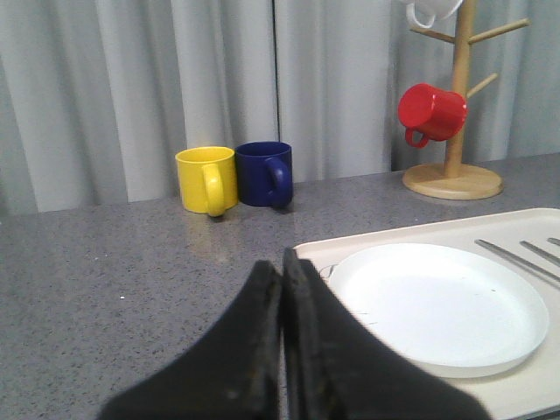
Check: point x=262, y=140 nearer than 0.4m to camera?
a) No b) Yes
a)
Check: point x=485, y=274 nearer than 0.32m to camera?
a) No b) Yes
a)
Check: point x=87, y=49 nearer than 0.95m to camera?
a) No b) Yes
b)
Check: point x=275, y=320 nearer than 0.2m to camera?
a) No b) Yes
b)
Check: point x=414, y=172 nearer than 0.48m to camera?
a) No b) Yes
a)
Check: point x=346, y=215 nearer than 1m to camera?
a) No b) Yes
b)
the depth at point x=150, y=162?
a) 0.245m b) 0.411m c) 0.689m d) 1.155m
c)
